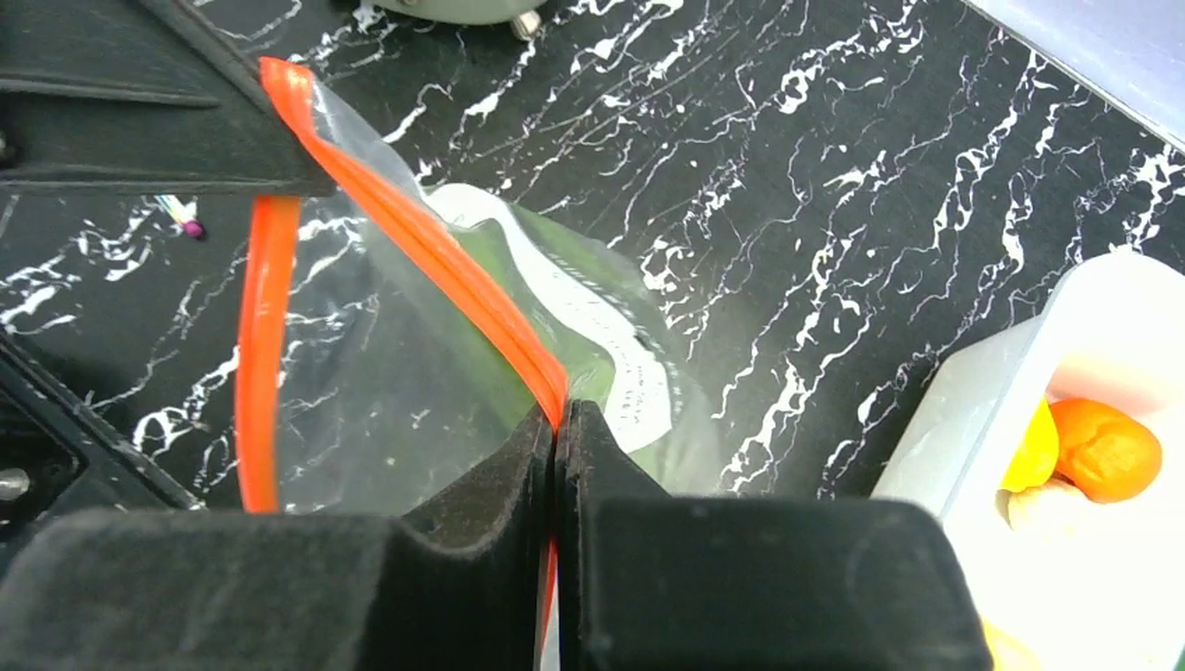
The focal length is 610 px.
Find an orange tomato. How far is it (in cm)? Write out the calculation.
Pixel: (1108, 453)
Opposite edges: (1104, 404), (1113, 500)
Span in the image = √((1113 − 1104)² + (500 − 404)²) = 96 px
Real span ≈ 6.2 cm
Distance from the camera = focal length × real span / span in the image = 610 × 6.2 / 96 = 39.4 cm
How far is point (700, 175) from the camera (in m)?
0.472
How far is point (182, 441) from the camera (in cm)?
40.1
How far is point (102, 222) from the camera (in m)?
0.426
